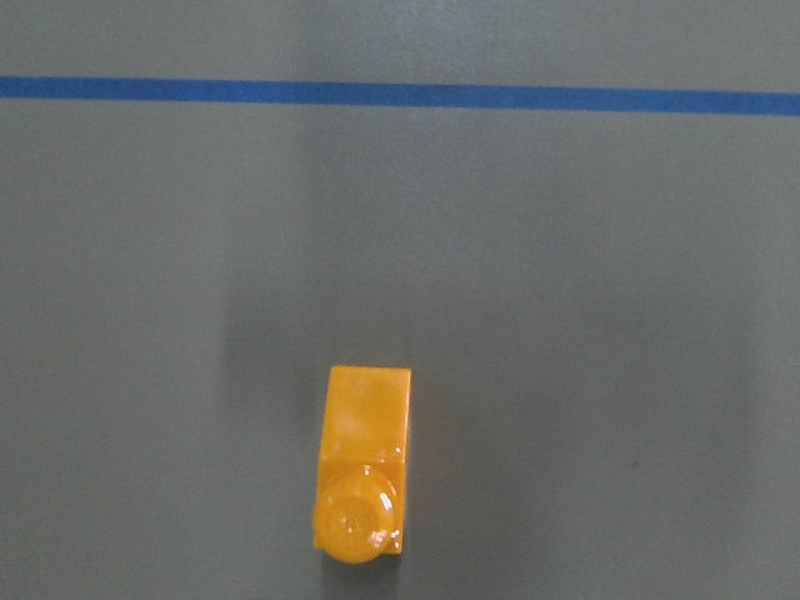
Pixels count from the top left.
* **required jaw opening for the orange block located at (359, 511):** 3.0 centimeters.
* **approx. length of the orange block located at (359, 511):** 7.0 centimeters.
